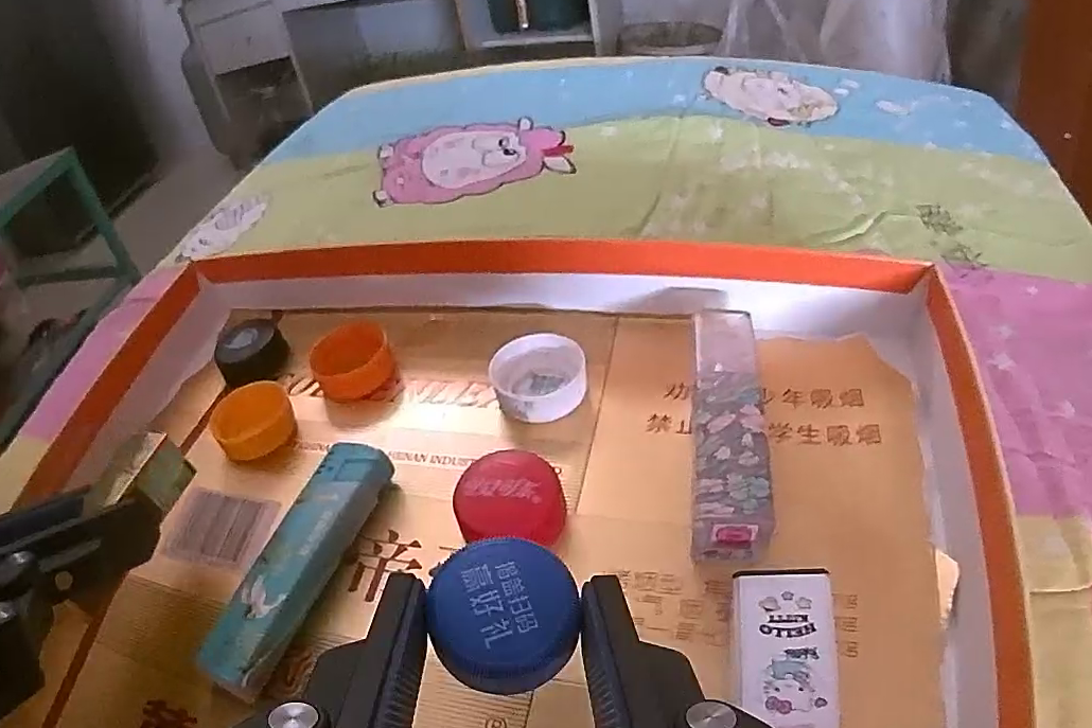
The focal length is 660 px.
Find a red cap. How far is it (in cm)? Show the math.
Location: (511, 496)
Endpoints: (453, 493), (566, 502)
Span in pixels = sqrt((566 - 453)**2 + (502 - 493)**2) = 113 px
Real span ~ 3.0 cm
Distance = focal length * real span / span in pixels = 660 * 3.0 / 113 = 17.5 cm
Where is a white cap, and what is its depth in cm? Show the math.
Location: (540, 377)
Endpoints: (489, 378), (586, 378)
Span in pixels = 586 - 489 = 97 px
Real span ~ 3.1 cm
Distance = focal length * real span / span in pixels = 660 * 3.1 / 97 = 21.1 cm
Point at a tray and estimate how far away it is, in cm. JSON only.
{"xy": [983, 462], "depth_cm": 13.6}
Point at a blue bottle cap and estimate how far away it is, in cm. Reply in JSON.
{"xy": [503, 618], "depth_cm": 11.3}
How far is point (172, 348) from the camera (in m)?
0.256
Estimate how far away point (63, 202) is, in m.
1.973
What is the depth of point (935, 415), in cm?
16.7
